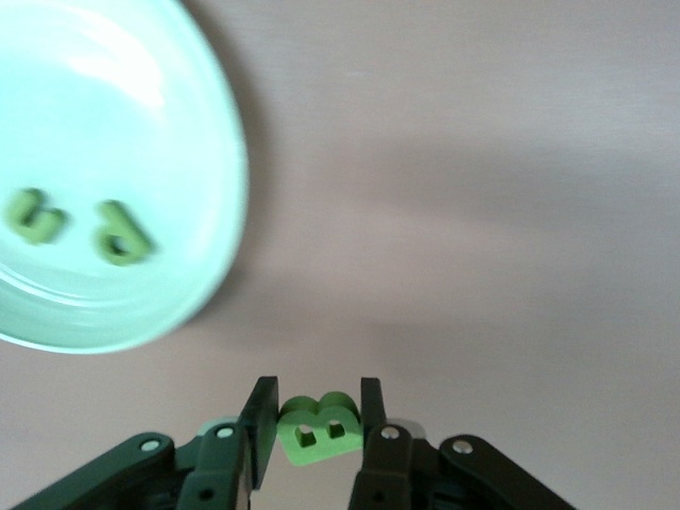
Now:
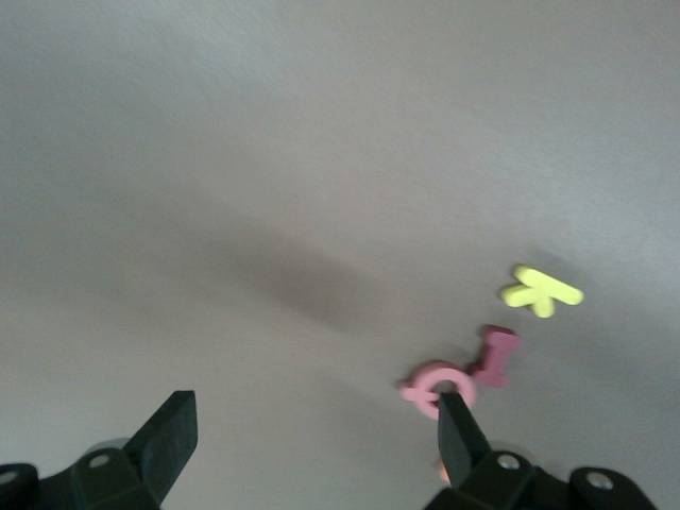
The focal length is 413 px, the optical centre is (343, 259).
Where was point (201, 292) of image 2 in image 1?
[575, 439]
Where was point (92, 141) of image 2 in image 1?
[464, 357]
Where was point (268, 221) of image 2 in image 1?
[632, 371]
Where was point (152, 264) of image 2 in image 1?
[528, 430]
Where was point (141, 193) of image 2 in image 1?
[513, 382]
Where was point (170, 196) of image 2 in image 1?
[539, 377]
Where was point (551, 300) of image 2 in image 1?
out of view
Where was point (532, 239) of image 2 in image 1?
out of view
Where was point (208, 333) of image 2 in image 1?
[586, 467]
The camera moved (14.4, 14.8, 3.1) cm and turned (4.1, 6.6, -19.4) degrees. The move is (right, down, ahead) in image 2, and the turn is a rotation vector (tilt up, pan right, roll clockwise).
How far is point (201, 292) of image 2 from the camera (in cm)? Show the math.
Match in image 1: (575, 439)
Lens distortion: small
Without the rotation = (575, 439) rotated by (-4.1, -6.6, 19.4) degrees = (449, 525)
Shift in x = 449 − 201 = 248 px
Pixels from centre = 449 − 343 = 106 px
Depth = (focal length × move right − pixels from centre × move ahead) ÷ shift = (413 × 14.4 − 106 × 3.1) ÷ 248 = (5947.2 − 328.6) ÷ 248 = 5618.6 ÷ 248 = 22.7 cm
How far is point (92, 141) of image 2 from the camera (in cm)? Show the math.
Match in image 1: (464, 357)
Lens distortion: small
Without the rotation = (464, 357) rotated by (-4.1, -6.6, 19.4) degrees = (373, 413)
Shift in x = 373 − 92 = 281 px
Pixels from centre = 373 − 343 = 30 px
Depth = (focal length × move right − pixels from centre × move ahead) ÷ shift = (413 × 14.4 − 30 × 3.1) ÷ 281 = (5947.2 − 93) ÷ 281 = 5854.2 ÷ 281 = 20.8 cm
